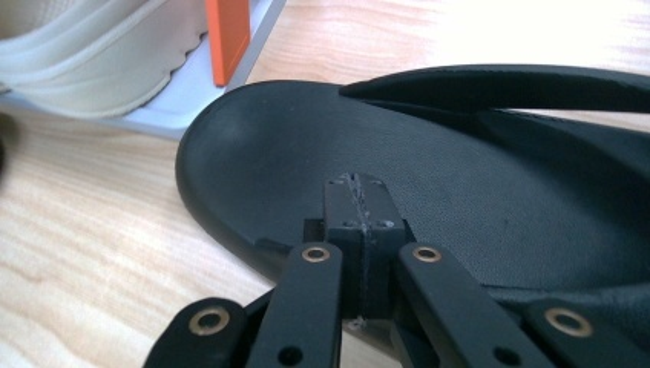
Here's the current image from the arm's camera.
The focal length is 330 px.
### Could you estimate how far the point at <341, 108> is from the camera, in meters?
Close to 0.178 m.

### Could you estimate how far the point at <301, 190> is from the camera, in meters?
Close to 0.158 m.

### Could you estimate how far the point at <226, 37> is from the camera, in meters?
Close to 0.175 m.

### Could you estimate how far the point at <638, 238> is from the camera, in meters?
Close to 0.109 m.

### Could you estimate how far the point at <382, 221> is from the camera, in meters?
Close to 0.081 m.

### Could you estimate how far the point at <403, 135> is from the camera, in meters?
Close to 0.166 m.

